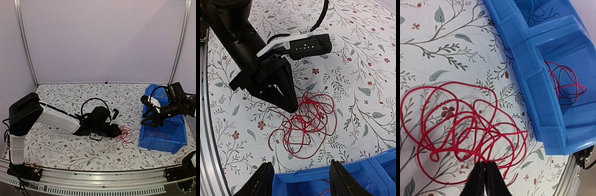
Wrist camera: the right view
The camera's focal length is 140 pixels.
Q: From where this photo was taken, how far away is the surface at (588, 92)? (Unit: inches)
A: It's roughly 12.0 in from the lens.
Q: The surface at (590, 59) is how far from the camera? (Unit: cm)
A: Close to 27.9 cm.
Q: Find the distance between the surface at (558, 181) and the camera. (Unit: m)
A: Somewhere near 0.232 m.
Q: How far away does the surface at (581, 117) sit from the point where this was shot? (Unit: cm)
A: Its depth is about 22.6 cm.
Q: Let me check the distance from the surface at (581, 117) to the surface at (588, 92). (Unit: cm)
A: Roughly 11.9 cm in a straight line.
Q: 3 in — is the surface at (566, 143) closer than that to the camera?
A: no
